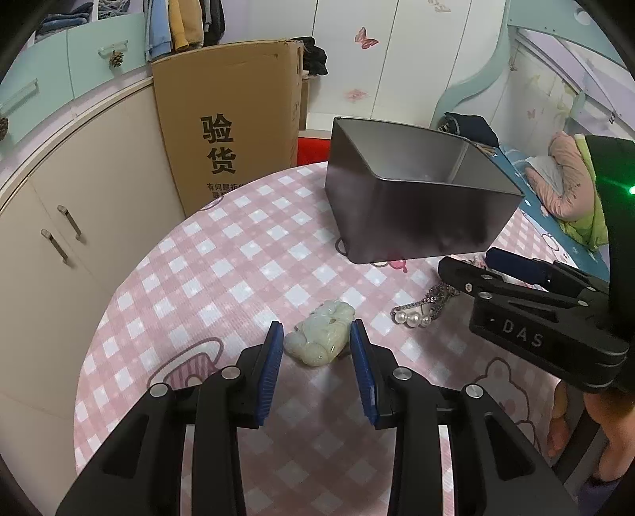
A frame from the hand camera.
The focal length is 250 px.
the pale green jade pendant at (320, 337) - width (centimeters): 3
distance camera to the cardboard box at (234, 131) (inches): 26
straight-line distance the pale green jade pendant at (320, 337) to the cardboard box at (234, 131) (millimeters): 750
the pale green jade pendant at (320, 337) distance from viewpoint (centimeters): 12
